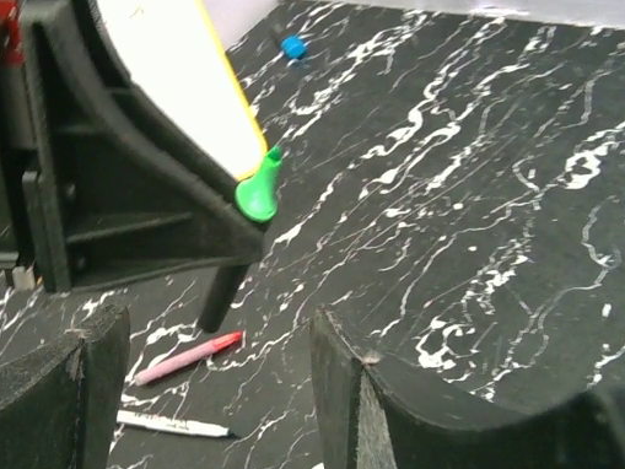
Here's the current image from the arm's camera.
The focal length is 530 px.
Depth comparison of pixel (361, 134) and pixel (298, 332): the farther is pixel (361, 134).
Of pixel (127, 392) and pixel (71, 116), the lower depth value goes to pixel (71, 116).
Measured from the camera, pixel (276, 265) is 502 millimetres away.
The distance between the lens and pixel (65, 129) is 165 millimetres.
The photo places pixel (74, 38) at a depth of 156 millimetres.
The distance of pixel (276, 265) from pixel (65, 129) is about 346 millimetres.
